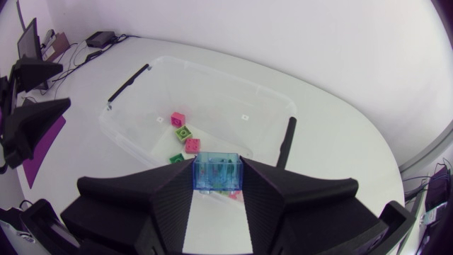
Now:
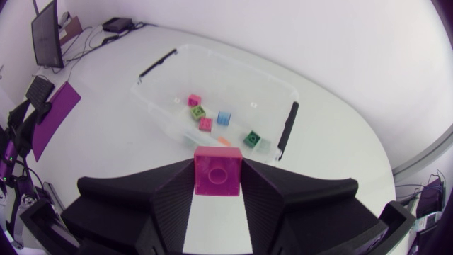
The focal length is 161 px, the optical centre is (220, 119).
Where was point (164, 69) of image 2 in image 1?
[137, 88]
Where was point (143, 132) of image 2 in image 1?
[126, 158]
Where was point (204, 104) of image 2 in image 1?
[190, 122]
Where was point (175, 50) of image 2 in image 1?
[148, 65]
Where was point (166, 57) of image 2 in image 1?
[137, 76]
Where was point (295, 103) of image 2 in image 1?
[292, 118]
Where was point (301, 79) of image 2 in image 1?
[297, 81]
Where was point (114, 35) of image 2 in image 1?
[97, 50]
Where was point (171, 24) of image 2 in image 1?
[154, 34]
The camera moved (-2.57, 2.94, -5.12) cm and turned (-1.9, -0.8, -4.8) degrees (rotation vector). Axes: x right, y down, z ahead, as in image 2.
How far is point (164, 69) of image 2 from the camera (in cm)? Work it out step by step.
In image 1: (137, 88)
Lens distortion: too large to triangulate
Estimated depth ≈ 31.9 cm
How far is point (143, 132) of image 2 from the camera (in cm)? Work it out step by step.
In image 1: (126, 158)
Lens distortion: too large to triangulate
Estimated depth ≈ 40.7 cm
